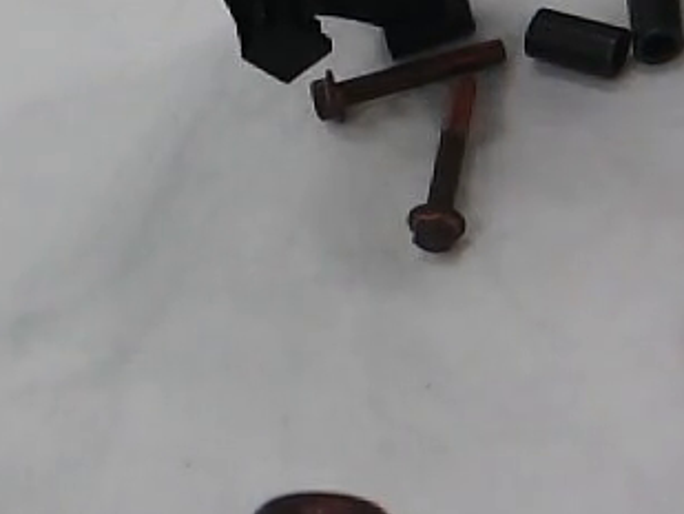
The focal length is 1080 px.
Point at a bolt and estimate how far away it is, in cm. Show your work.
Pixel: (335, 98)
Opposite edges: (315, 100), (500, 65)
Span in pixels = √((500 - 315)² + (100 - 65)²) = 188 px
Physical span ≈ 6.7 cm
Depth = focal length × physical span / span in pixels = 1080 × 6.7 / 188 = 38.5 cm
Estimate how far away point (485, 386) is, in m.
0.335
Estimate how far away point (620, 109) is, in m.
0.359
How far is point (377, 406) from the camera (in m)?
0.344
